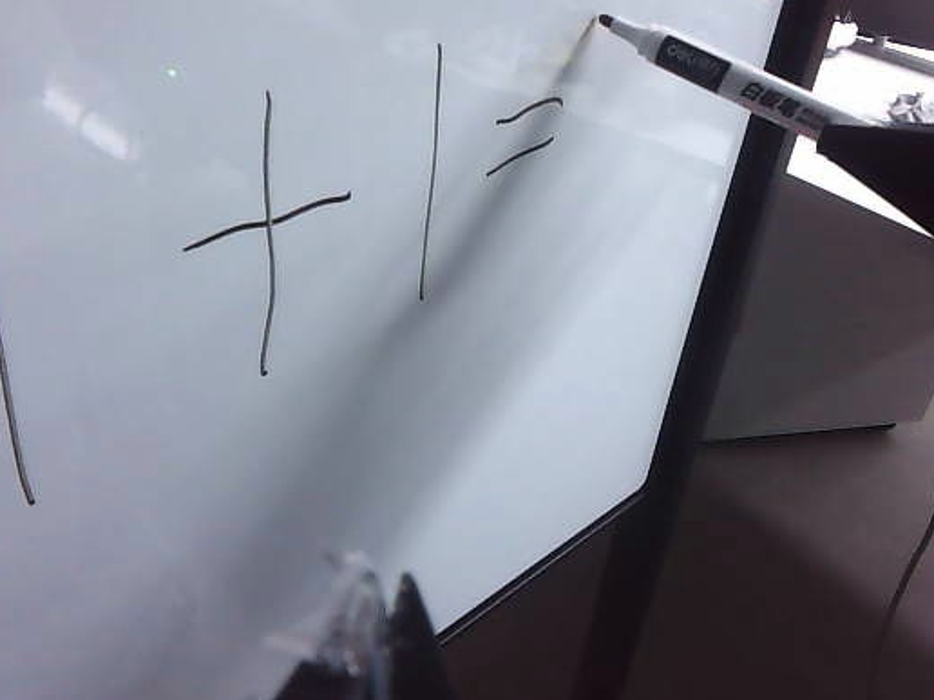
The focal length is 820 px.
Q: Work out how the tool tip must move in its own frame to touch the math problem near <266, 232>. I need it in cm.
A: Left: 5.9 centimetres / down: 4.3 centimetres / forward: 18.6 centimetres.
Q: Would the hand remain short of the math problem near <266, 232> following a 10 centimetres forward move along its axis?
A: Yep.
